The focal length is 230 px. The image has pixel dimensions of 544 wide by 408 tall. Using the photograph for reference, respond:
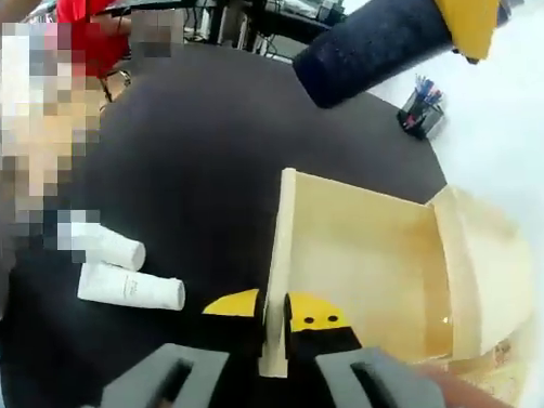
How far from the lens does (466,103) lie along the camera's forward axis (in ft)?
1.14

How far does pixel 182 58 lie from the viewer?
398mm

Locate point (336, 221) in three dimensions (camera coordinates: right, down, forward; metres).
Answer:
(0.052, 0.015, 0.181)

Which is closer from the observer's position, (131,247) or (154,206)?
(131,247)

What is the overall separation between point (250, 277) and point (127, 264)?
12.0 cm

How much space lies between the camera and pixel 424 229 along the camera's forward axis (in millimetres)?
173

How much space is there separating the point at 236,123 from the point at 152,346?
1.008ft

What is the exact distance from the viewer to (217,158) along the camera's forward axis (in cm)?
28.2

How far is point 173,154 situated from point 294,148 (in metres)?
0.17

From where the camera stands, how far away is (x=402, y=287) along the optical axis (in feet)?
0.54

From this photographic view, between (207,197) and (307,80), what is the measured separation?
186mm

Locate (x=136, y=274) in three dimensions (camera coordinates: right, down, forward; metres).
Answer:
(-0.121, 0.065, 0.172)

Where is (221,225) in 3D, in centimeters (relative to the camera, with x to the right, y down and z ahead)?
(-5.3, 2.3, 23.8)

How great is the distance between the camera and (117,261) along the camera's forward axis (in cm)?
17.2

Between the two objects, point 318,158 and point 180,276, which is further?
point 318,158

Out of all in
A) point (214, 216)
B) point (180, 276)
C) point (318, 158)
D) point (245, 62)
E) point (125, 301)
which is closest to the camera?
point (125, 301)

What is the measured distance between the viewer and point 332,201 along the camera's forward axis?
17.1cm

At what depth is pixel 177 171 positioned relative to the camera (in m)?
0.26

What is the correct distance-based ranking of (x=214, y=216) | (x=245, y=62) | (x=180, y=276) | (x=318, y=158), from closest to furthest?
1. (x=180, y=276)
2. (x=214, y=216)
3. (x=318, y=158)
4. (x=245, y=62)

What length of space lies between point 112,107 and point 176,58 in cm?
20.3

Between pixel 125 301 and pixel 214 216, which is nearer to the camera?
pixel 125 301

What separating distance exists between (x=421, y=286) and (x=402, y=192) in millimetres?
224

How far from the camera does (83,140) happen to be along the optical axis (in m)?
0.24
